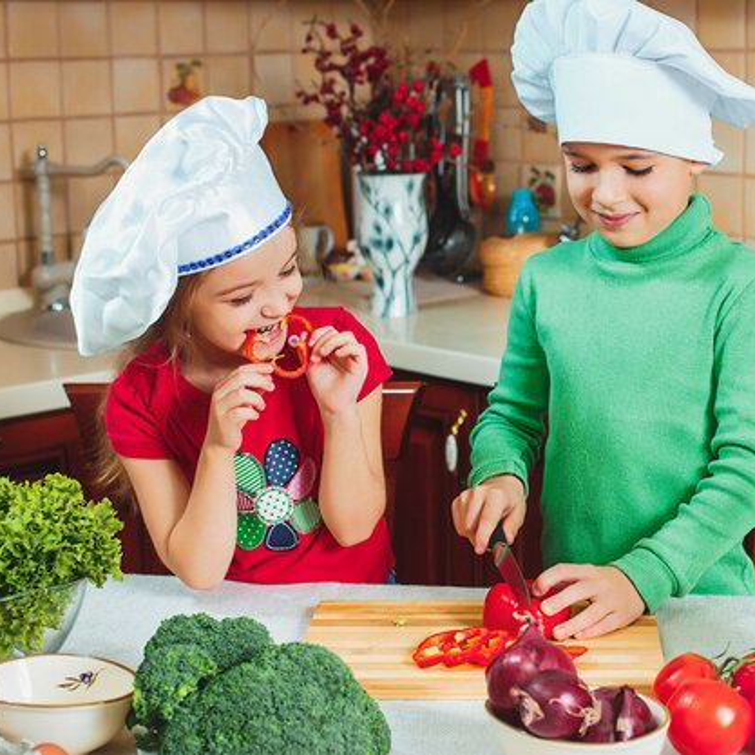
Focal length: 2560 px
If you measured from the camera, how much farther would the glass vase located at column 391, row 238 be than the chef hat with blue band located at column 176, row 218?
Options: 95 centimeters | 36 centimeters | 59 centimeters | 155 centimeters
155 centimeters

Length of the straight line joining the glass vase located at column 391, row 238 and the chef hat with blue band located at column 176, row 218?
Options: 72 centimeters | 155 centimeters
155 centimeters

Could you estimate how far the spot at pixel column 51, row 632 is from the camera?
Options: 232 centimeters | 375 centimeters | 144 centimeters
232 centimeters

Does the camera see the spot at pixel column 15, row 283 at a greater distance than the spot at pixel column 560, row 602?
Options: No | Yes
Yes

please estimate depth for the spot at pixel column 752, row 180
Options: 414 centimeters | 287 centimeters | 199 centimeters
414 centimeters

Kindly provide the distance between the spot at pixel column 752, row 180 and the spot at pixel column 560, row 602.
Options: 178 centimeters | 118 centimeters
178 centimeters

